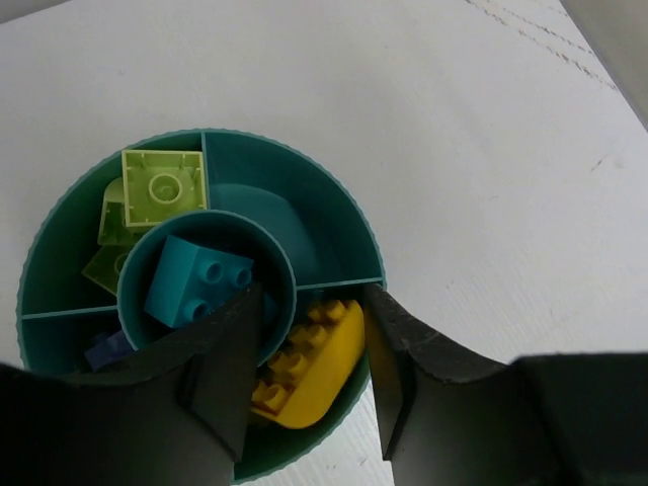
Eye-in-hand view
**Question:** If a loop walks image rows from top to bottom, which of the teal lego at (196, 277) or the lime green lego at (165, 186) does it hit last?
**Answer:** The teal lego.

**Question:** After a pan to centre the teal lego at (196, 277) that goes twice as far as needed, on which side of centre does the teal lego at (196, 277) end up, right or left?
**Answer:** Right.

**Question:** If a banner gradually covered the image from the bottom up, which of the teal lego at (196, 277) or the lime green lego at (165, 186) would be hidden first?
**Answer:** The teal lego.

